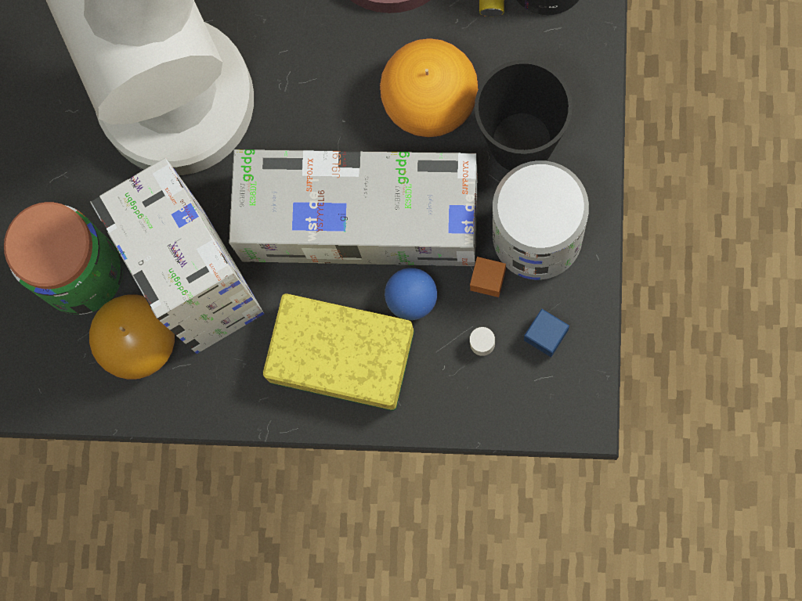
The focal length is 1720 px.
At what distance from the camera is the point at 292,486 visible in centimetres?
223.5

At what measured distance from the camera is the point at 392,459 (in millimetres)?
2234

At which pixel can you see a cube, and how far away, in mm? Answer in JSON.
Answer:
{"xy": [546, 332], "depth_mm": 1387}

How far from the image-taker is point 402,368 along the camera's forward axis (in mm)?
1388

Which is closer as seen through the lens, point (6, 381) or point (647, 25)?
point (6, 381)

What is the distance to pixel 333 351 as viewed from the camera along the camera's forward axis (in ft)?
4.53

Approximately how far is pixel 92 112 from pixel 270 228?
217 mm

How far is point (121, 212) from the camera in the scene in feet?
4.18

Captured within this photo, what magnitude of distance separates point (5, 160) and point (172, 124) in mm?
167

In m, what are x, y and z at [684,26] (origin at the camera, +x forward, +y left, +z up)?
(2.319, -0.383, 0.369)

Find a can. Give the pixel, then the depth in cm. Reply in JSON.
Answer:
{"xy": [539, 219], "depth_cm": 131.8}

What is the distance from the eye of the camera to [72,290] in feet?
4.42

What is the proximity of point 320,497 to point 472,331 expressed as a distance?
0.86 m

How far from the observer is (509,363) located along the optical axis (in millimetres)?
1410

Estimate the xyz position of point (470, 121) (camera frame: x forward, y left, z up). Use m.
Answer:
(1.450, -0.058, 0.151)

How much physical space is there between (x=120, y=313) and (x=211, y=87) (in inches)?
7.91

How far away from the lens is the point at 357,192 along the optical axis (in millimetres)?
1368

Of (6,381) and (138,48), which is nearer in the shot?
(138,48)

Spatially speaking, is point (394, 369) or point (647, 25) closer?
point (394, 369)
